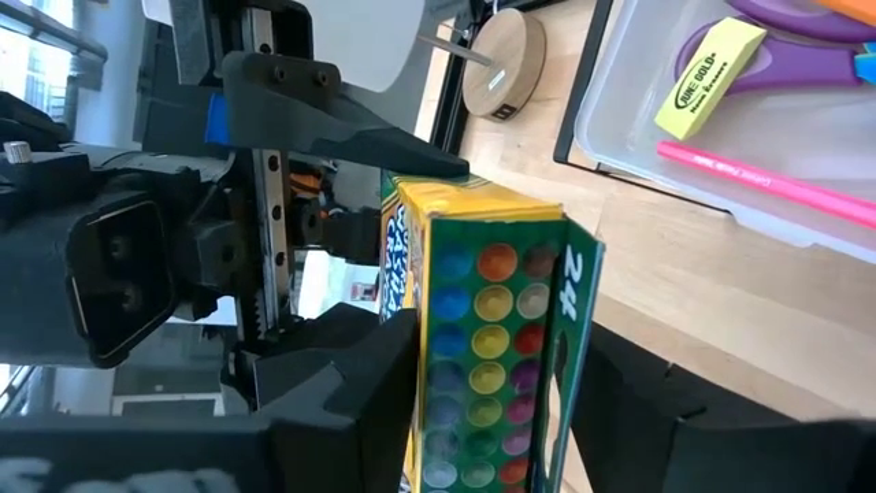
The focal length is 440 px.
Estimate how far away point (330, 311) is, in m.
0.213
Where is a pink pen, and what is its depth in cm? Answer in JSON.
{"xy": [831, 203], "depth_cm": 15.3}
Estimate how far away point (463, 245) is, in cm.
8.0
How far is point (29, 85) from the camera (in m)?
3.502
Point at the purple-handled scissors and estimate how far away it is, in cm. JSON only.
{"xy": [789, 66], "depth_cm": 16.8}
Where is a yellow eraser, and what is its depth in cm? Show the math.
Location: (734, 39)
Edge pixels: (690, 63), (727, 88)
Size in pixels = sqrt((727 - 690)**2 + (88 - 63)**2) = 45 px
Real size ~ 2.0 cm
Distance from the camera = focal length * real size / size in pixels = 440 * 2.0 / 45 = 19.6 cm
